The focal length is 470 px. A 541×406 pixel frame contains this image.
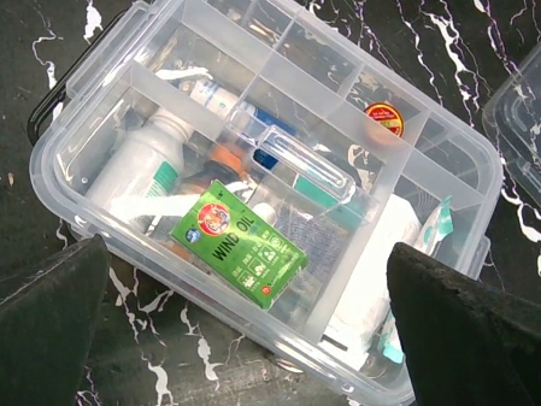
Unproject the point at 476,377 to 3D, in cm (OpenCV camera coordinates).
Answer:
(3.9, 3.3, 9.2)

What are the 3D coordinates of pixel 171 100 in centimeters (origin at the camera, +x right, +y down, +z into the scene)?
(-4.9, -5.0, 23.0)

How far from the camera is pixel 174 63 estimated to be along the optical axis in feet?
0.813

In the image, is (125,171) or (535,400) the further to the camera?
(125,171)

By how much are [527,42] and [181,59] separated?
1.291 feet

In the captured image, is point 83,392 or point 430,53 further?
point 430,53

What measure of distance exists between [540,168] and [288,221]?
1.054 ft

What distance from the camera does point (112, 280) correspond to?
313 millimetres

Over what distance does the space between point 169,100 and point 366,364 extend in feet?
0.527

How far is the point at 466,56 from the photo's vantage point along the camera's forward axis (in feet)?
1.484

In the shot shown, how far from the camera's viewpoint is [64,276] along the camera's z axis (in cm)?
11.5

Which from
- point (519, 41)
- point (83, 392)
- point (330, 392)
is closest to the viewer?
point (83, 392)

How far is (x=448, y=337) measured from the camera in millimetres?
105

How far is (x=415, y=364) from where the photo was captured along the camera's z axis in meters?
0.126

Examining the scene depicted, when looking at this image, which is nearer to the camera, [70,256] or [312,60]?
[70,256]

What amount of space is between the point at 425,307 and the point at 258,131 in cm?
14.1

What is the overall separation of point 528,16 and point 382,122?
33.0 cm

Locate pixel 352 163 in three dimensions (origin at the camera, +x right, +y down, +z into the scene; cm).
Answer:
(4.4, -2.2, 25.9)

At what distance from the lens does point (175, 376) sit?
1.026 feet

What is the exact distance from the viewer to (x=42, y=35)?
334mm

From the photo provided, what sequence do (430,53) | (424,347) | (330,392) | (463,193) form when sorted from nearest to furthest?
(424,347) → (463,193) → (330,392) → (430,53)

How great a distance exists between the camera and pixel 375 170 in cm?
25.7
